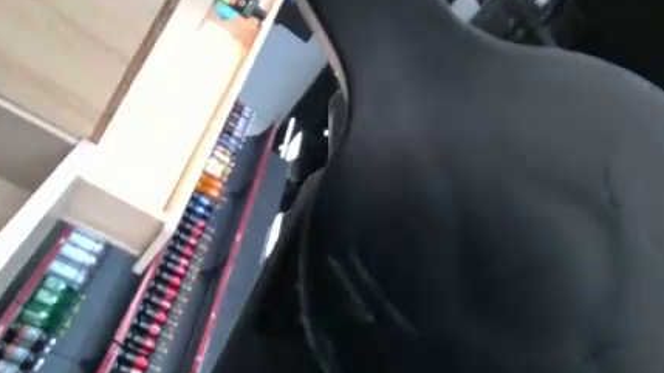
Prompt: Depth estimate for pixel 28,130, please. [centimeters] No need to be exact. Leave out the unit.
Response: 85

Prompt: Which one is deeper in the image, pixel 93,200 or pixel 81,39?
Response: pixel 93,200

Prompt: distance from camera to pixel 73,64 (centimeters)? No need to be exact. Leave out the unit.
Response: 79

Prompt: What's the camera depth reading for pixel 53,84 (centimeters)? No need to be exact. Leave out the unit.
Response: 81

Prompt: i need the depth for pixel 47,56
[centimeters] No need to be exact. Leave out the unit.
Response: 79

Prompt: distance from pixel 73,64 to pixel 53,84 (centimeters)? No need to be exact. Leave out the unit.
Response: 5

